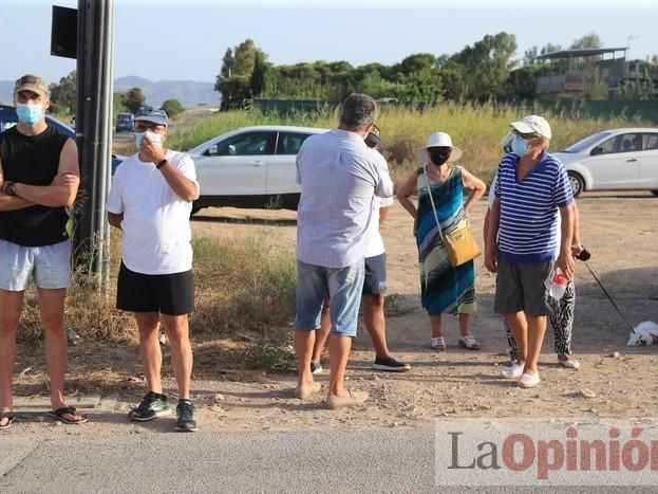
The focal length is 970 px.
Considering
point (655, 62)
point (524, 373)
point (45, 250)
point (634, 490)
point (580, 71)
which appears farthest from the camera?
point (655, 62)

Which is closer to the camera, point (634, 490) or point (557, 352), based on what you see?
point (634, 490)

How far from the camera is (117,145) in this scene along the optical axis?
118 ft

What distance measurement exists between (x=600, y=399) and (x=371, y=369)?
1.73 metres

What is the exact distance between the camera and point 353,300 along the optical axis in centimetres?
633

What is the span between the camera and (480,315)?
9424 mm

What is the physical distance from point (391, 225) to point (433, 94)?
92.1 ft

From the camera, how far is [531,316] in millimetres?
6975

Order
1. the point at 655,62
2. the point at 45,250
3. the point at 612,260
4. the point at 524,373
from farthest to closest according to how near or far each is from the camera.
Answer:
the point at 655,62 → the point at 612,260 → the point at 524,373 → the point at 45,250

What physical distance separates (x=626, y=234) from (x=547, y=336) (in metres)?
7.14

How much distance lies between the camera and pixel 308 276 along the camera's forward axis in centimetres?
636

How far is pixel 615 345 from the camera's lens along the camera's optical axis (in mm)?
8285

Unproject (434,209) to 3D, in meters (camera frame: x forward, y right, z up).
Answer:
(7.88, 0.86, 0.30)

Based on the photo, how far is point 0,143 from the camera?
5790 mm

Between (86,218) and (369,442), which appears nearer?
(369,442)

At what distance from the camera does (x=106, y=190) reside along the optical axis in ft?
26.9

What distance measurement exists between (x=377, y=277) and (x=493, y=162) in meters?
18.1

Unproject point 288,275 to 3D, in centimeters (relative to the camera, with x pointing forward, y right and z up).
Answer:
(930, -39, -27)

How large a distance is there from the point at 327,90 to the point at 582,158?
945 inches

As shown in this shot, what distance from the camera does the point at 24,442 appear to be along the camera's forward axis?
5642 mm

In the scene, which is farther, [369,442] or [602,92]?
[602,92]

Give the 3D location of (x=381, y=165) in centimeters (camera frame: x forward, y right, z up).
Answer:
(626, 34, 52)

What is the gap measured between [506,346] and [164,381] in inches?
117
